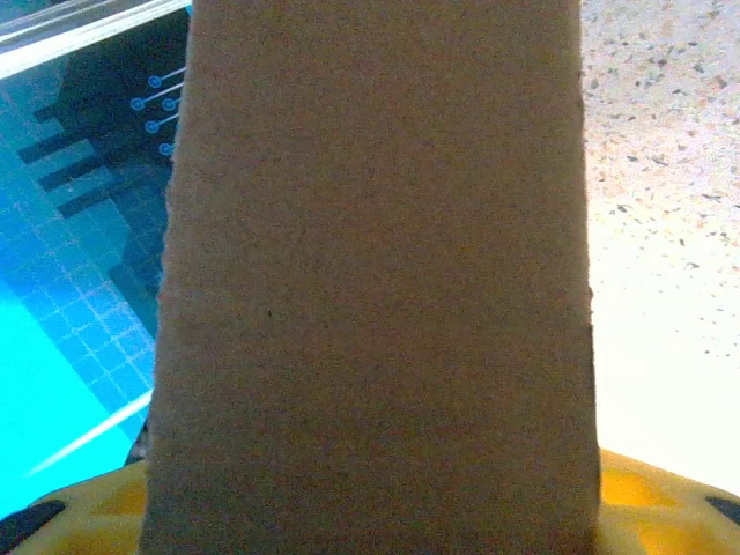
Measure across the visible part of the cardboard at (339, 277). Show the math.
True size: about 5.3 cm
Endpoints: (165, 277), (587, 277)
Size in pixels = 587 - 165 = 422 px
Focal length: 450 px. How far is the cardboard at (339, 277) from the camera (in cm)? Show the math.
Distance from the camera = focal length * true size / size in pixels = 450 * 5.3 / 422 = 5.7 cm
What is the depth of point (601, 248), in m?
0.23
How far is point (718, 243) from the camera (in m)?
0.18
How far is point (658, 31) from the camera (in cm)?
15.8
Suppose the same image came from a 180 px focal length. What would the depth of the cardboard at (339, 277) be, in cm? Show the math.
Distance from the camera = focal length * true size / size in pixels = 180 * 5.3 / 422 = 2.3 cm
